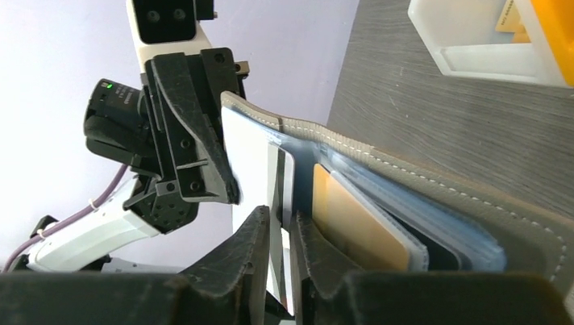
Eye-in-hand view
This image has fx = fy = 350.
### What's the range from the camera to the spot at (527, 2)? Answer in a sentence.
Measured from the camera, the spot at (527, 2) is 175 millimeters away.

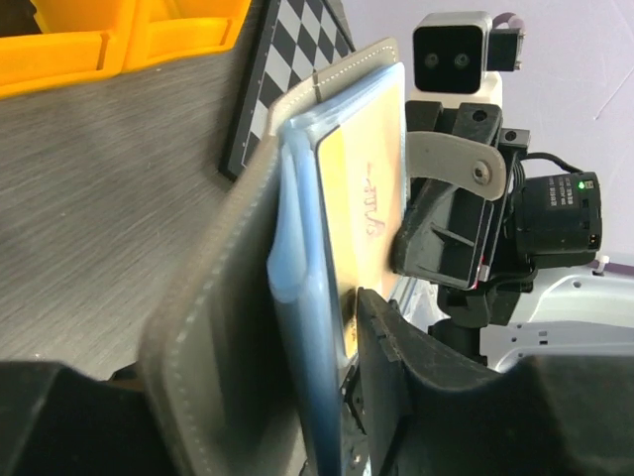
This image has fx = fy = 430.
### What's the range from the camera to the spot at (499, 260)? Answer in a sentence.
Measured from the camera, the spot at (499, 260) is 324 millimeters away.

